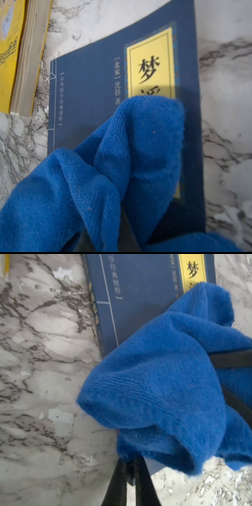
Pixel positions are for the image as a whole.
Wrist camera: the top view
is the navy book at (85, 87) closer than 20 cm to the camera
yes
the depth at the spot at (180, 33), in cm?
I'd say 9.2 cm.
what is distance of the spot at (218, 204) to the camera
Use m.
The camera is 0.091 m from the spot at (218, 204).
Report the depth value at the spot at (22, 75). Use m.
Its depth is about 0.141 m.
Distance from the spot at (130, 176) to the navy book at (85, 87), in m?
It comes to 0.081 m.
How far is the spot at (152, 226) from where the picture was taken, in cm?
It's roughly 8.5 cm from the lens.
